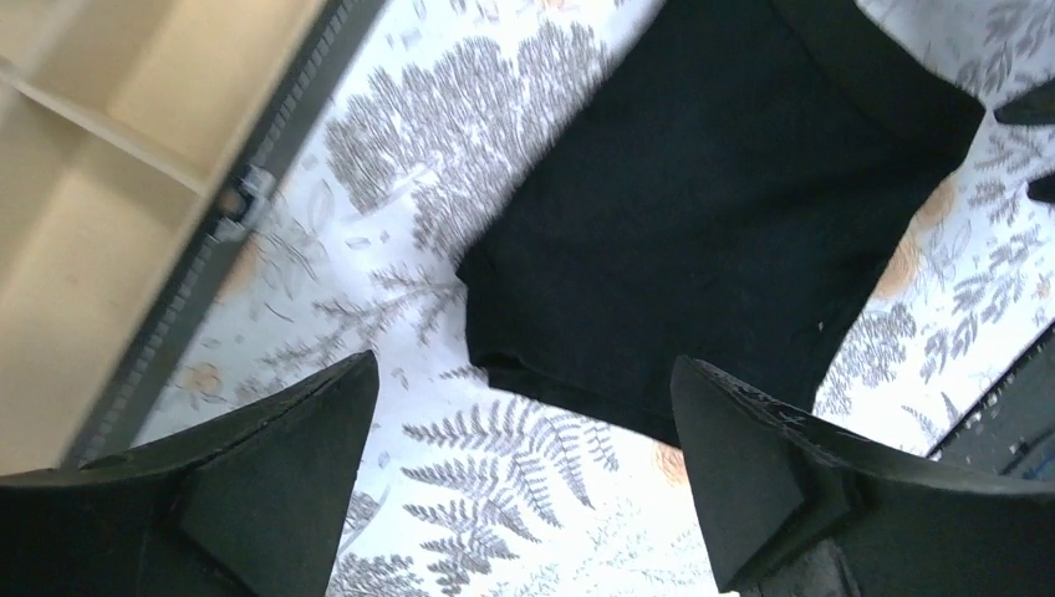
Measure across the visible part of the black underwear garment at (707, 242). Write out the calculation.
Physical size ≈ 23.5 cm
Opposite edges: (574, 411), (877, 29)
Size in the image = √((877 - 574)² + (411 - 29)²) = 488 px
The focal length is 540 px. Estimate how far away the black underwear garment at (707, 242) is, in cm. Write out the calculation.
Distance = focal length · physical size / size in the image = 540 · 23.5 / 488 = 26.0 cm
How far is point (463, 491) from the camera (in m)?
0.249
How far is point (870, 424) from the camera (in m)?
0.292
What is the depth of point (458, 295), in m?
0.236
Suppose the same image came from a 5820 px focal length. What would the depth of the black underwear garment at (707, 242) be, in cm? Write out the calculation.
Distance = focal length · physical size / size in the image = 5820 · 23.5 / 488 = 280.3 cm
